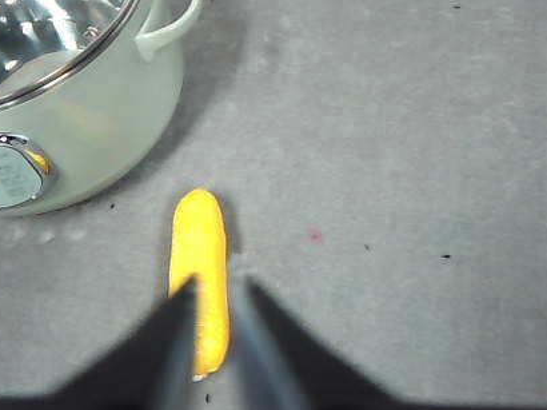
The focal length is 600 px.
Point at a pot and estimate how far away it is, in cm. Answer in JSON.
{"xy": [110, 135], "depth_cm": 41.2}
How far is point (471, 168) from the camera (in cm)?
43.9
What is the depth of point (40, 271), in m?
0.442
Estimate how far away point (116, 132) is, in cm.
41.5
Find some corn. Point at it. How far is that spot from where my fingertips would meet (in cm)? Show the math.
Where the fingertips would meet: pixel (225, 283), depth ≈ 13.4 cm
Corn: pixel (198, 251), depth ≈ 39.6 cm
Ahead = object depth − fingertip depth = 39.6 − 13.4 = 26.2 cm
Right of the fingertips ≈ -1.8 cm
Down from the fingertips ≈ 3.0 cm
Distance = √(ahead² + right² + down²) = √(26.2² + (-1.8)² + 3.0²) = 26.4 cm
